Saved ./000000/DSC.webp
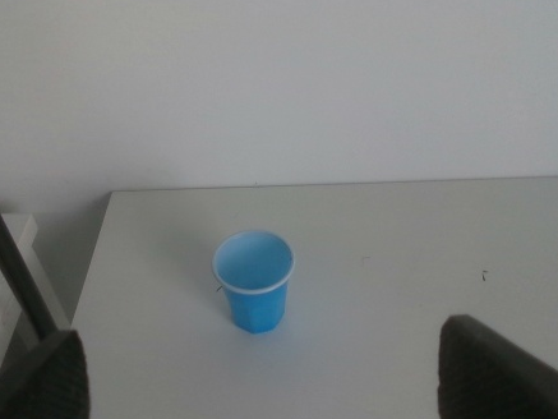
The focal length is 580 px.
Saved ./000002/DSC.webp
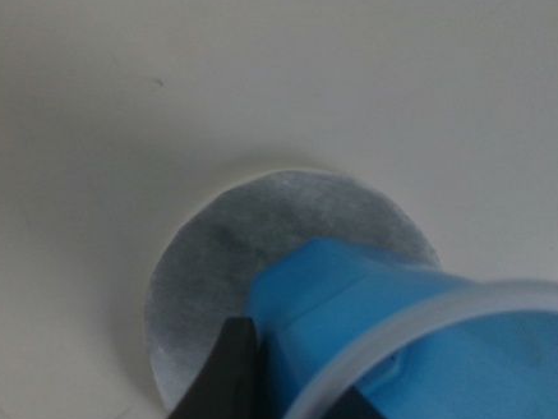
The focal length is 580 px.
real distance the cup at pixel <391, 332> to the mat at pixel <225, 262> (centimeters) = 4.8
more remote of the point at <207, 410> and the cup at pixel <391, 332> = cup at pixel <391, 332>
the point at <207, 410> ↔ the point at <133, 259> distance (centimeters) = 8.5
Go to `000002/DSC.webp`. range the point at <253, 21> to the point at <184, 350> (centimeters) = 9.4
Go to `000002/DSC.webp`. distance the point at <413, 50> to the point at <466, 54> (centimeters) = 1.7
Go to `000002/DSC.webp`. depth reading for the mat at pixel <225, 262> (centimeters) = 16.1
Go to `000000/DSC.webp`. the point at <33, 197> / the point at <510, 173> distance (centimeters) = 55.9
